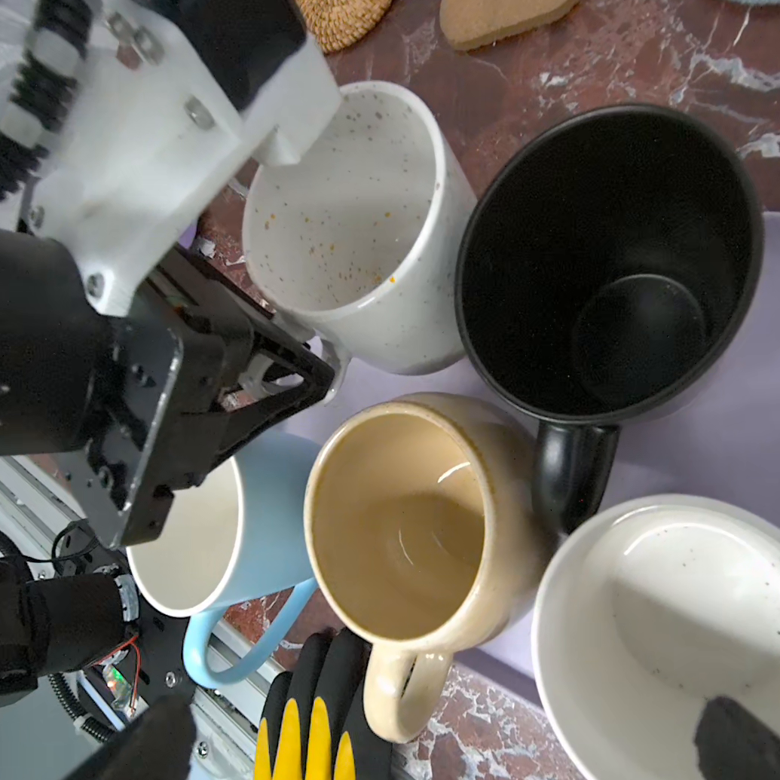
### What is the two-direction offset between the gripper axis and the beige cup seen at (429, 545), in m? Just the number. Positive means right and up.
(-0.001, -0.075)

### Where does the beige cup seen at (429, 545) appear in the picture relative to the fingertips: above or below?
above

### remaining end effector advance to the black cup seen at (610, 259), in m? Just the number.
0.170

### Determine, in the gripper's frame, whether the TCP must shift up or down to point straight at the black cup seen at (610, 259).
up

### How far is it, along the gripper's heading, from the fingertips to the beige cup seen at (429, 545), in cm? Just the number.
13.9

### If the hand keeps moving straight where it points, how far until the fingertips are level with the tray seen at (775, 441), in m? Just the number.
0.121

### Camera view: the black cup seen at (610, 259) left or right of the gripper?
right

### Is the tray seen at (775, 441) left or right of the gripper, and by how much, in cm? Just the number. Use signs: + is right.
14.1

